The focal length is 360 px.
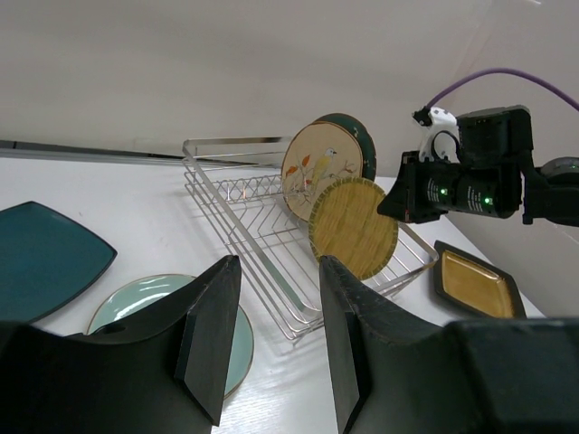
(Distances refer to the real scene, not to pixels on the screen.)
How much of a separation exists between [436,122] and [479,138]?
8.1 centimetres

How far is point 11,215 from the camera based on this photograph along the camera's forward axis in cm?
48.8

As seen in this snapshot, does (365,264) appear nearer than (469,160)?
No

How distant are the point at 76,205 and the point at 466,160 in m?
0.578

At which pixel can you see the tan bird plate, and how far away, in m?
[321, 166], 0.672 m

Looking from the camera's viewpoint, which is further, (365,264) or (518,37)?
(518,37)

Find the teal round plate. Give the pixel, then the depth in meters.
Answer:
(359, 131), 0.630 meters

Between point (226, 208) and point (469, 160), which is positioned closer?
point (469, 160)

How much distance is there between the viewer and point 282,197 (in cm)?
78.8

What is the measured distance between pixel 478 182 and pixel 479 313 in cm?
37.0

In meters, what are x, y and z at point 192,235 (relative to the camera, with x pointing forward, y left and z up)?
(0.607, 0.171, -0.023)

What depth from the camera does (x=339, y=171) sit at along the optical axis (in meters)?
0.643

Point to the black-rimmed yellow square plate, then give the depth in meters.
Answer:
[475, 283], 0.756 meters

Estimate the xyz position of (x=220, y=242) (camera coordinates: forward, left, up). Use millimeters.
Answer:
(615, 124, -36)

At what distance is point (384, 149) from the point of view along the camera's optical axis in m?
1.033

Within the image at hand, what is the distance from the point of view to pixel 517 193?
389 mm

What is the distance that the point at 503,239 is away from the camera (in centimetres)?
88.4

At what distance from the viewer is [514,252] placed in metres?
0.861

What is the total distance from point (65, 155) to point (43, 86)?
0.404 ft

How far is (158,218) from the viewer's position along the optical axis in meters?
0.611
